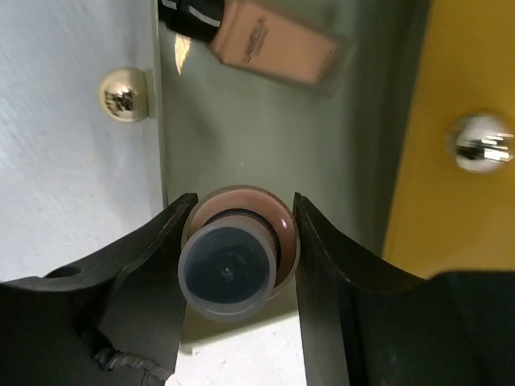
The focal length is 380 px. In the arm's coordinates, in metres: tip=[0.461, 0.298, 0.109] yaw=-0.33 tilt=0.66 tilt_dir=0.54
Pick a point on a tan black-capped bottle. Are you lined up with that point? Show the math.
Tan black-capped bottle: at (232, 255)
Going straight down, the gripper lands at: (188, 138)
Gap right in the picture: about -0.024 m (measured in the arm's xy plane; from this camera angle, the point appears right of the landing spot)
Gap up in the picture: about 0.014 m (measured in the arm's xy plane; from this camera angle, the point appears below the landing spot)
Picture right, in the arm's axes = (cos(yaw), sin(yaw)) = (cos(-0.33), sin(-0.33)) = (0.946, -0.324)
Picture up, in the arm's axes = (-sin(yaw), cos(yaw)) = (0.324, 0.946)
Move = gap right * picture right + gap up * picture up = -0.024 * (0.946, -0.324) + 0.014 * (0.324, 0.946) = (-0.018, 0.021) m
Target = tip + move = (0.461, 0.298) + (-0.018, 0.021) = (0.443, 0.319) m
Length of the move = sqrt((-0.018)^2 + 0.021^2) = 0.028 m
Lined up (within 0.02 m)? 0.028 >= 0.02, so no
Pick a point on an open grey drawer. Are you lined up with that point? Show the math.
Open grey drawer: at (378, 104)
Going straight down, the gripper lands at: (188, 138)
Gap right in the picture: about 0.094 m
Gap up in the picture: about 0.021 m
Picture right, in the arm's axes = (cos(yaw), sin(yaw)) = (cos(-0.33), sin(-0.33)) = (0.946, -0.324)
Picture up, in the arm's axes = (-sin(yaw), cos(yaw)) = (0.324, 0.946)
Move = gap right * picture right + gap up * picture up = 0.094 * (0.946, -0.324) + 0.021 * (0.324, 0.946) = (0.096, -0.011) m
Target = tip + move = (0.461, 0.298) + (0.096, -0.011) = (0.557, 0.287) m
Length of the move = sqrt(0.096^2 + (-0.011)^2) = 0.097 m
Lined up (within 0.02 m)? 0.097 >= 0.02, so no
